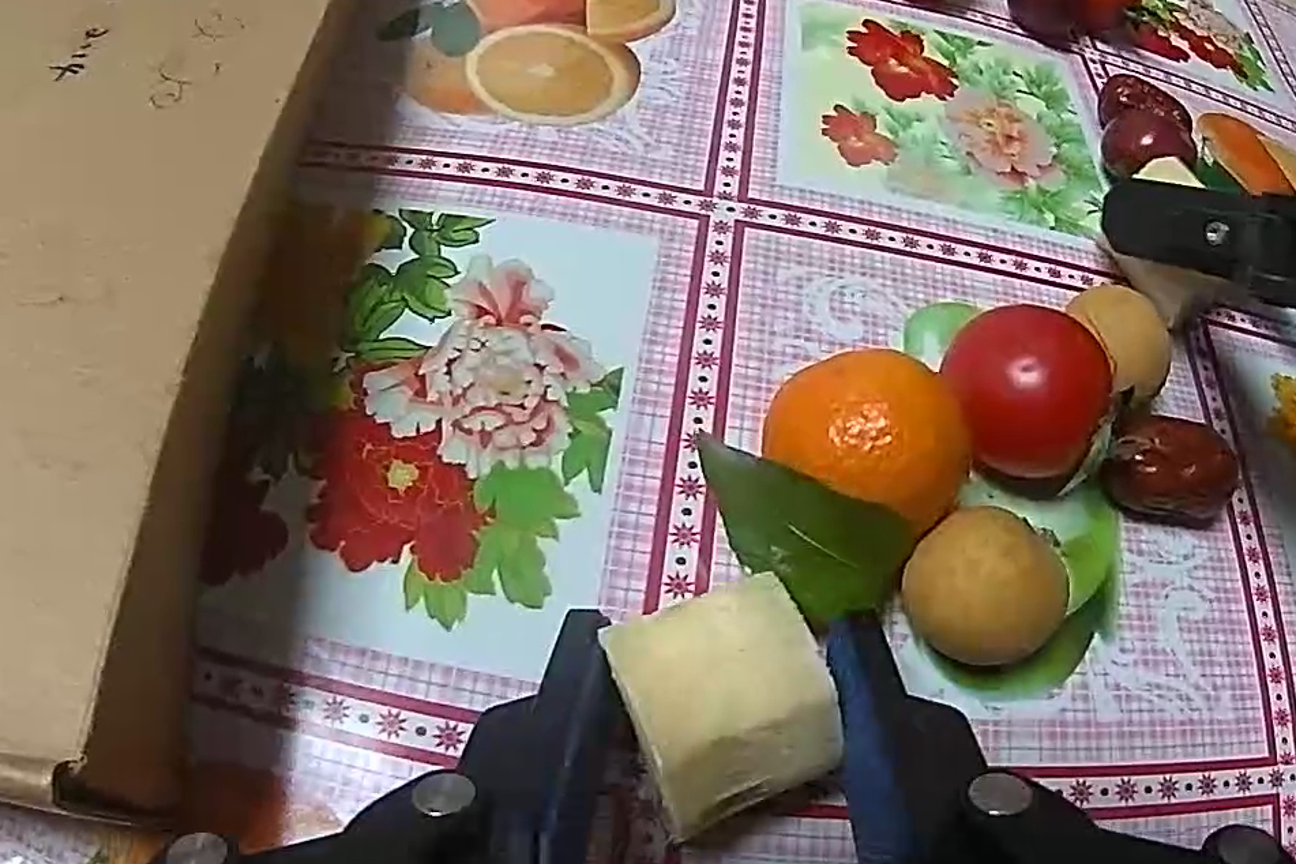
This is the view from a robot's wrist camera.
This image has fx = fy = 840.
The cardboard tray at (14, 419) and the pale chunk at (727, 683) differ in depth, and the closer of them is the pale chunk.
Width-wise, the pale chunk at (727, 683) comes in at 2.6 cm.
